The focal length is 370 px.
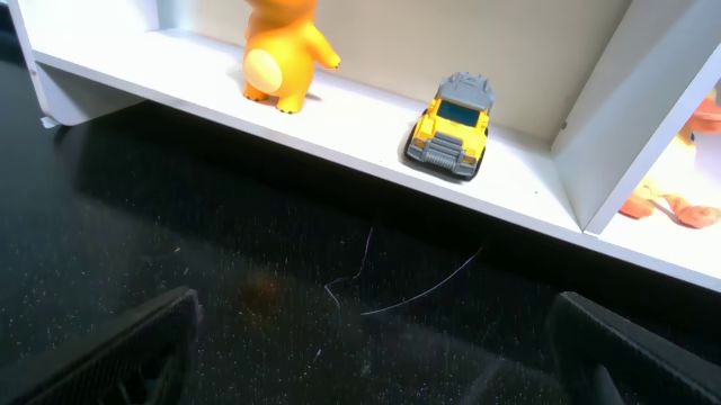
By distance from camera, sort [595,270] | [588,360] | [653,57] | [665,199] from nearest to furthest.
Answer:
1. [588,360]
2. [653,57]
3. [665,199]
4. [595,270]

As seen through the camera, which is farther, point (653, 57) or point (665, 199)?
point (665, 199)

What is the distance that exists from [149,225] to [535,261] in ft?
1.276

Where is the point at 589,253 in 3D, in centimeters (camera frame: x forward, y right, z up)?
(43.0, 28.1, -6.0)

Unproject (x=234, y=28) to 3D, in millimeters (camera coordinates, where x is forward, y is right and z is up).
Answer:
(487, -158, 234)

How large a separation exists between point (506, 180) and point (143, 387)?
0.312 metres

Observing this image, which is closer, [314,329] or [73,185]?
[314,329]

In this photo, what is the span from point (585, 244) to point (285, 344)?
0.239m

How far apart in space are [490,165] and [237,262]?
9.66 inches

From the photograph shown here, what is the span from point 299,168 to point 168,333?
14.70 inches

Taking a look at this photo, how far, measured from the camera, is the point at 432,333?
0.950 ft

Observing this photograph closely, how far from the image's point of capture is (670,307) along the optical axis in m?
0.377

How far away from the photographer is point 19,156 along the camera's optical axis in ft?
1.181

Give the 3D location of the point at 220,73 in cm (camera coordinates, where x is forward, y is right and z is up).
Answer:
(39.8, -14.5, 14.2)

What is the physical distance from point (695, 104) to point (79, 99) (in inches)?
21.95

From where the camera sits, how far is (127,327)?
2.98 inches

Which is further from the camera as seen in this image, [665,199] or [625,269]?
[625,269]

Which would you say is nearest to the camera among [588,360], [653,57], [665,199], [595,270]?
[588,360]

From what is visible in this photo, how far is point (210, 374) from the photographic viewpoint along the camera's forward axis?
22.8 cm

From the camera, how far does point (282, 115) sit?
341mm

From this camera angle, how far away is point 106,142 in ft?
1.346

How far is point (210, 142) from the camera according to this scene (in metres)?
0.457

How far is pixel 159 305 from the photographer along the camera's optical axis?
87mm
